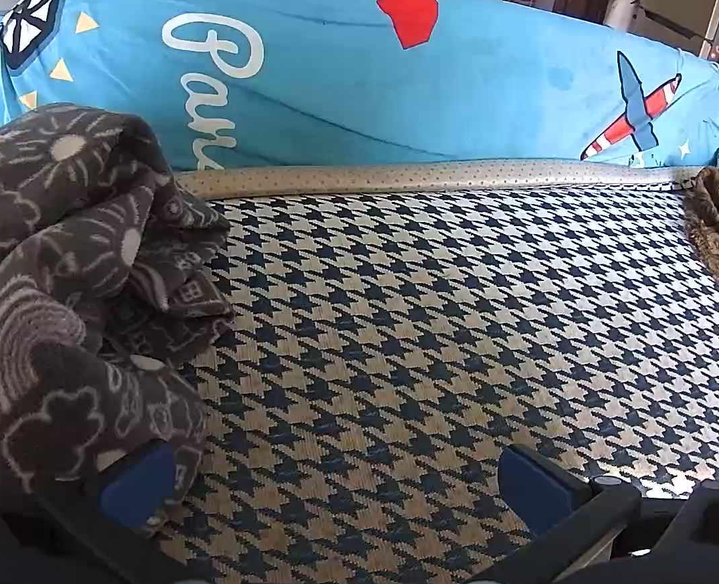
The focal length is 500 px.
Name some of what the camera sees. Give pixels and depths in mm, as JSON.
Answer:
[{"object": "houndstooth mat", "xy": [435, 334], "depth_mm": 316}]

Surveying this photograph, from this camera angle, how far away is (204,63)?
0.363 m

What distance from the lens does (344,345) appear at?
30.0cm

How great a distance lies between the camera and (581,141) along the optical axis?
1.661 ft

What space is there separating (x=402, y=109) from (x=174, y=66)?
20.3 cm

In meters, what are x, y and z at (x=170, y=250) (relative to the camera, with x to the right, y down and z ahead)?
(-0.115, -0.027, 0.291)

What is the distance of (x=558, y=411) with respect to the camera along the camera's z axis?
285 mm

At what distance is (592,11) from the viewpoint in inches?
128.42

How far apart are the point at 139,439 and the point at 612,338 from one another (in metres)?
0.317

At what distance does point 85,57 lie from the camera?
0.327m

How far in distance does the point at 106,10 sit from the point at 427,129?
1.001ft

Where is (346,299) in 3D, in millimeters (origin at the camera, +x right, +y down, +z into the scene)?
(-9, 5, 326)

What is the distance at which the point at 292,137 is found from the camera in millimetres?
415

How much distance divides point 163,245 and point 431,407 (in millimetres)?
188

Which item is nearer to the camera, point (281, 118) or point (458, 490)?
point (458, 490)

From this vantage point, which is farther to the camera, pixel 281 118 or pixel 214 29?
pixel 281 118

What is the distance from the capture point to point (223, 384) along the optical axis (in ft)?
0.885
